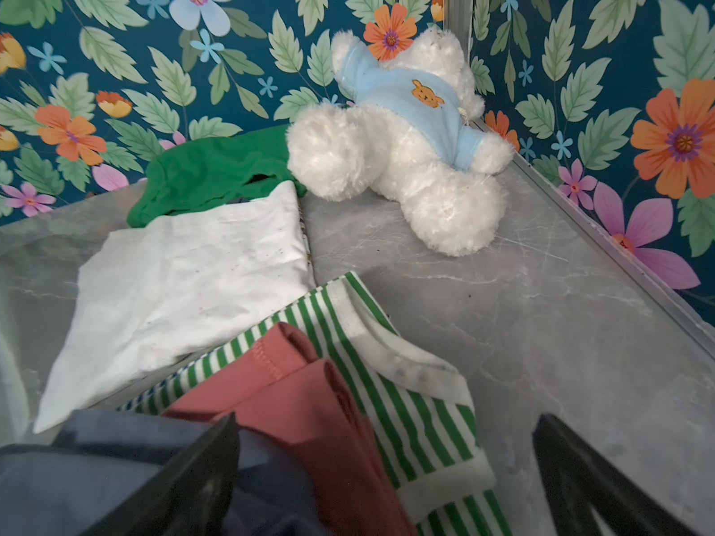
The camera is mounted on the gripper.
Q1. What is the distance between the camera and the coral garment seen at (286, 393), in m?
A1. 0.131 m

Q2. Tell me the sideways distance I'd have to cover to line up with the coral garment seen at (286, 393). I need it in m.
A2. 0.039 m left

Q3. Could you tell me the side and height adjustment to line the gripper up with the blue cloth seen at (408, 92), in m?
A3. 0.029 m right / 0.096 m up

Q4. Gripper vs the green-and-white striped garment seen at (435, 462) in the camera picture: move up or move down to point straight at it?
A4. Down

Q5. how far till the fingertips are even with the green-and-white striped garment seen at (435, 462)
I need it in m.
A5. 0.020 m

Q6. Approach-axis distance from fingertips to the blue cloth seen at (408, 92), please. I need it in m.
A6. 0.257 m

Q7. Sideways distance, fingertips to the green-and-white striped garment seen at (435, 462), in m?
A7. 0.026 m right

